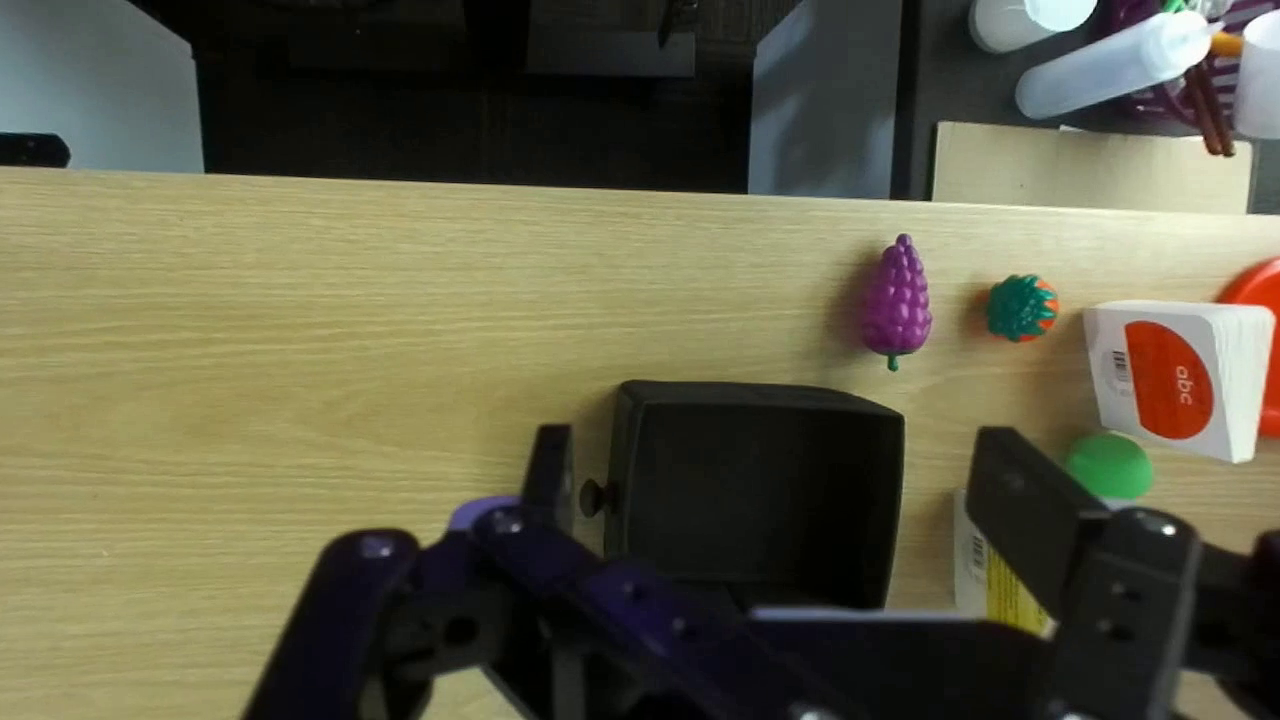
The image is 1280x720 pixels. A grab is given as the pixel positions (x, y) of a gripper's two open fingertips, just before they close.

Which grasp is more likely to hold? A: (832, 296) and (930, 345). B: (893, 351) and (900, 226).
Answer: A

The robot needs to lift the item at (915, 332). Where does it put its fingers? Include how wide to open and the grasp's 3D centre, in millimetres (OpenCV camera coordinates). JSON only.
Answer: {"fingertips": [[833, 345], [935, 264]], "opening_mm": 87, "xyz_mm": [162, -38, 483]}

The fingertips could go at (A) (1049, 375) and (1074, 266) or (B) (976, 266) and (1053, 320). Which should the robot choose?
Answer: B

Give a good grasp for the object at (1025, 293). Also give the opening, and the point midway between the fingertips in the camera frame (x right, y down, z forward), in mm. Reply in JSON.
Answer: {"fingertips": [[994, 347], [1027, 270]], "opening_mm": 56, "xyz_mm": [254, -37, 500]}

